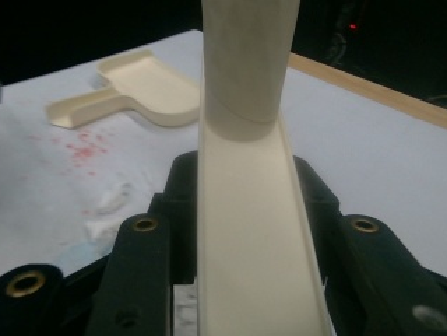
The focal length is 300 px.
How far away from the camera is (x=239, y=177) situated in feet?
0.280

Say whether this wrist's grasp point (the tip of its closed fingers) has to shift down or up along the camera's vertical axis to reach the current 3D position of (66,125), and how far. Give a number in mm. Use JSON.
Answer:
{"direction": "up", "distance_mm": 52}

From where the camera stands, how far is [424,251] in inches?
9.29

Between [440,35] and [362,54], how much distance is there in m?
0.400

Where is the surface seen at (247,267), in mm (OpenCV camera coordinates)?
(6, 22, 70)

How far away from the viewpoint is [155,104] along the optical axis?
1.186 ft

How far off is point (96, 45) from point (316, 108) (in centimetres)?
55.0

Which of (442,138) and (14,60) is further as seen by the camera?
(14,60)

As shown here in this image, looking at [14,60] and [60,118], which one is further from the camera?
[14,60]

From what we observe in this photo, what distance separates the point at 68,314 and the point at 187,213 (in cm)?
3.5

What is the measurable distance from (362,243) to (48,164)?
287 mm

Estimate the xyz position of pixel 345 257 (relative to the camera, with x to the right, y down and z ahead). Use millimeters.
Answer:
(26, 19, 67)

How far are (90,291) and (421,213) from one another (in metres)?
0.281

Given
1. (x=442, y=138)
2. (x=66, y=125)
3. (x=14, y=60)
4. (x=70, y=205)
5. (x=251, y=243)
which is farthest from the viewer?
(x=14, y=60)

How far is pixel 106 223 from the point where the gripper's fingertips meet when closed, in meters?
0.158

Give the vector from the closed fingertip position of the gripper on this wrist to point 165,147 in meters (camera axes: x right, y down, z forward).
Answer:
(-0.064, -0.027, 0.193)

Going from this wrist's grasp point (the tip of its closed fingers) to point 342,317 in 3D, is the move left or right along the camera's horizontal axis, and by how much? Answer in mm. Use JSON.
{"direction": "right", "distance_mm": 22}

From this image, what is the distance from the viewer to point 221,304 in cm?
6.4

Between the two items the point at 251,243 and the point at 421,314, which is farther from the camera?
the point at 251,243

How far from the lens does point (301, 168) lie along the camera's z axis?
0.095 m

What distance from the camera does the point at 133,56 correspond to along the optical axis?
43.2 centimetres

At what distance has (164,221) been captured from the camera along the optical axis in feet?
0.239

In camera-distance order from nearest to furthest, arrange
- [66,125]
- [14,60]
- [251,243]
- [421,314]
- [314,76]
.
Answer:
[421,314] → [251,243] → [66,125] → [314,76] → [14,60]

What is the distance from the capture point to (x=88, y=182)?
0.263 meters

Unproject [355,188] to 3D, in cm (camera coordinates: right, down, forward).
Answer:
(12.1, 1.9, 28.2)

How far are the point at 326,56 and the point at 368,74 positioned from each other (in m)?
0.260

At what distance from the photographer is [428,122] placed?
37.4 centimetres
